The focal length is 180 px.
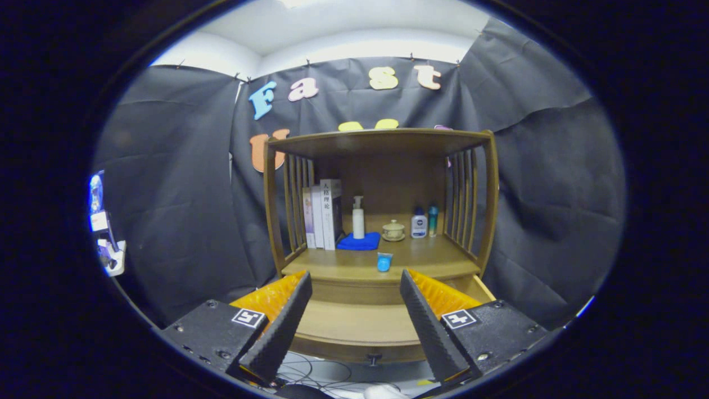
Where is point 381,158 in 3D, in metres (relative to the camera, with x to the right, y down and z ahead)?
(0.109, -0.193, 0.716)

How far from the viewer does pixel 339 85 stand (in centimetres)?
81.3

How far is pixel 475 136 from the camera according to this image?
32.5cm

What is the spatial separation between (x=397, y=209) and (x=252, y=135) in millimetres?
997

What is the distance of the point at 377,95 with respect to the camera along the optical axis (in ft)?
2.545

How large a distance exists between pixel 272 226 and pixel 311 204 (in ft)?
0.645

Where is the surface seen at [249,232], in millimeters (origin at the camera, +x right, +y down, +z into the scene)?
(-685, 243, 1022)

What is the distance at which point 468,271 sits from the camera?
33.7 cm

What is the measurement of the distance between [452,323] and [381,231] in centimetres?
68.3

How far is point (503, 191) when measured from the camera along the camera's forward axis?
0.688 m

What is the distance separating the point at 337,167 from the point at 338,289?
534 millimetres

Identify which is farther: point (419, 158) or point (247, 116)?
point (247, 116)

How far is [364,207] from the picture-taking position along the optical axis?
74.0cm

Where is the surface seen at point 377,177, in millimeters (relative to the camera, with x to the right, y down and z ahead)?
(93, -103, 723)

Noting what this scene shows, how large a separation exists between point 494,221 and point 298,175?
0.608 meters

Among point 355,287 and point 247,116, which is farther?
point 247,116

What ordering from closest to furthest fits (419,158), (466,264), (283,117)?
(466,264) → (419,158) → (283,117)

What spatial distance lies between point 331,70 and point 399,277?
4.011 ft

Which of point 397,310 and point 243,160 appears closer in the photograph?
point 397,310

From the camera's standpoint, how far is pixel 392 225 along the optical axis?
649mm

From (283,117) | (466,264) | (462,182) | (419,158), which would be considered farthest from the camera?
(283,117)

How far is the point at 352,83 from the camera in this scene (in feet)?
2.628

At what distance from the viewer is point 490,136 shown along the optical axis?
1.008ft
